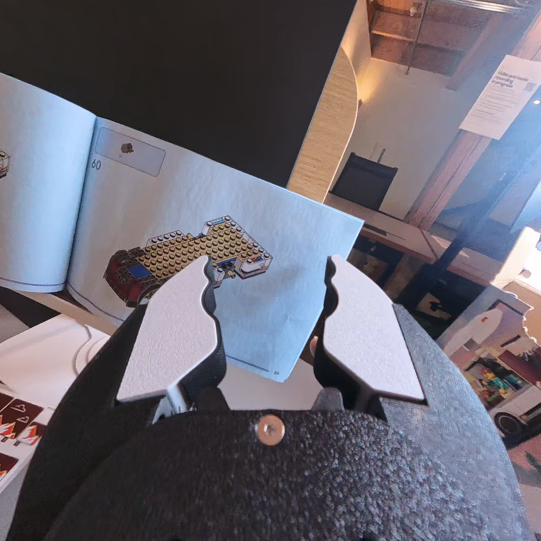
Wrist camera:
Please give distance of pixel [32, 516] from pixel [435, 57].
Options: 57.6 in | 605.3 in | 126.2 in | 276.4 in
276.4 in
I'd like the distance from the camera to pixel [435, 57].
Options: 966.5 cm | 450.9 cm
450.9 cm
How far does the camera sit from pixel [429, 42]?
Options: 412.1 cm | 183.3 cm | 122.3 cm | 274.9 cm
412.1 cm
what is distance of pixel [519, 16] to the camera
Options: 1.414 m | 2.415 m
2.415 m
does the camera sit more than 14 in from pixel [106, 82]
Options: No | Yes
No
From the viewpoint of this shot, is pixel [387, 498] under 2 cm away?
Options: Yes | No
No
